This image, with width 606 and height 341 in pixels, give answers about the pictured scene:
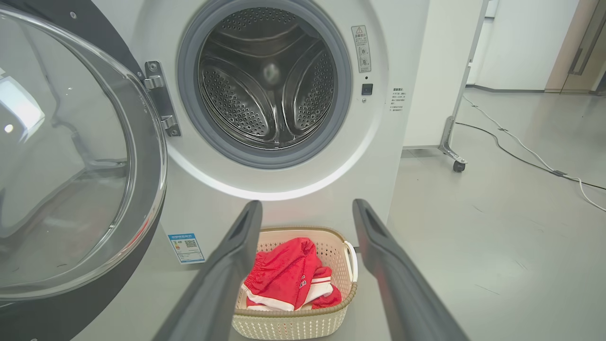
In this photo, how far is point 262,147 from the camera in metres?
0.514

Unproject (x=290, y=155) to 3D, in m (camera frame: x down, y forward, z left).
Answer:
(-0.061, 0.531, 0.029)

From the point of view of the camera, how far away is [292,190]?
0.564m

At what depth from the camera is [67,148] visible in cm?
27.1

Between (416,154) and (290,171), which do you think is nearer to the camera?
(290,171)

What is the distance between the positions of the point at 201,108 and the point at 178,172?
0.485 ft

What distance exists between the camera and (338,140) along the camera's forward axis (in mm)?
522

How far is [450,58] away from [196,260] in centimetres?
128.1

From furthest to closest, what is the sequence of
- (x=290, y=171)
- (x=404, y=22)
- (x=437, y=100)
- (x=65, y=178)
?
(x=437, y=100)
(x=290, y=171)
(x=404, y=22)
(x=65, y=178)

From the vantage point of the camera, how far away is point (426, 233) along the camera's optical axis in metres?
0.848

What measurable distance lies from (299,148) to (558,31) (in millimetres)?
3529

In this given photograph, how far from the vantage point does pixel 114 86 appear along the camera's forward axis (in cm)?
30.4

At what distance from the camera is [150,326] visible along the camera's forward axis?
457mm

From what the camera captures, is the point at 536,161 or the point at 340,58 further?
the point at 536,161

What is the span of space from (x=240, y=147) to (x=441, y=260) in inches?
28.26

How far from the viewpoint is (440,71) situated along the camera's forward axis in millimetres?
1048

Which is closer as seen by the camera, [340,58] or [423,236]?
[340,58]

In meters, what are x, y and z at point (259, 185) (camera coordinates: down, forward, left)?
(0.010, 0.550, 0.105)

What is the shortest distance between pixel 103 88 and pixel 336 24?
0.379 meters

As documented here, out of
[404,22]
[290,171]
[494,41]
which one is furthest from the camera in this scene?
[494,41]

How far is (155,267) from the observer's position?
583 mm

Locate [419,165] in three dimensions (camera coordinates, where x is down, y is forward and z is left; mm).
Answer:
(-86, 1212, -603)

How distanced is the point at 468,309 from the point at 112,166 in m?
0.852
